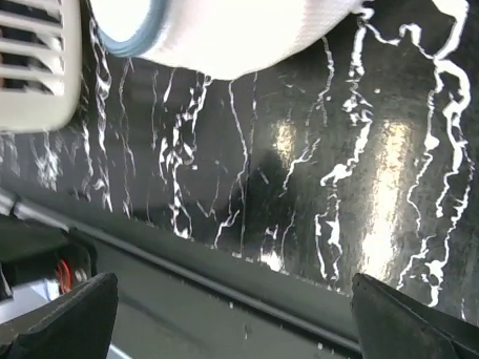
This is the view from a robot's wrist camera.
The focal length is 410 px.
side-to-side offset of the bag located at (224, 26) from fingertips
(Unit: millimeters) Return JSON. Count right as positive.
Answer:
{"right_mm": -4}
